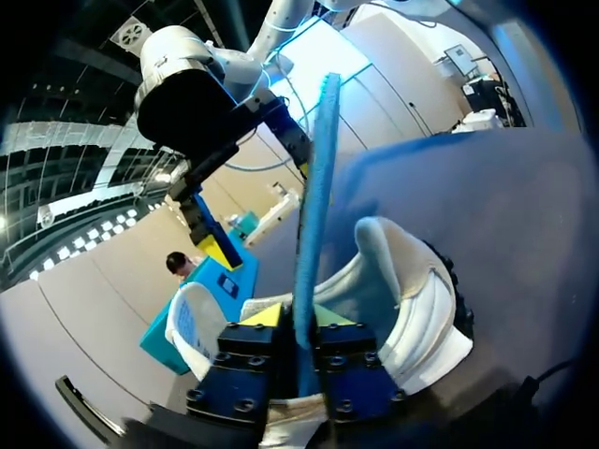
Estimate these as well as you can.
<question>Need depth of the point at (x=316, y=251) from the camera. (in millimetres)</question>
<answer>Approx. 82 millimetres</answer>
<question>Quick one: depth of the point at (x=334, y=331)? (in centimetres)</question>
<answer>Approx. 7.9 centimetres</answer>
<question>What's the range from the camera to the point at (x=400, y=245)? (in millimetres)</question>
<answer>Approx. 83 millimetres</answer>
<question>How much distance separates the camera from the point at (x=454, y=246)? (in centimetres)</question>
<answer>Approx. 16.5 centimetres</answer>
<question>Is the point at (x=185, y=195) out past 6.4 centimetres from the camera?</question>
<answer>Yes</answer>
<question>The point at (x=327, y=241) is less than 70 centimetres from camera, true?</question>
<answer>Yes</answer>
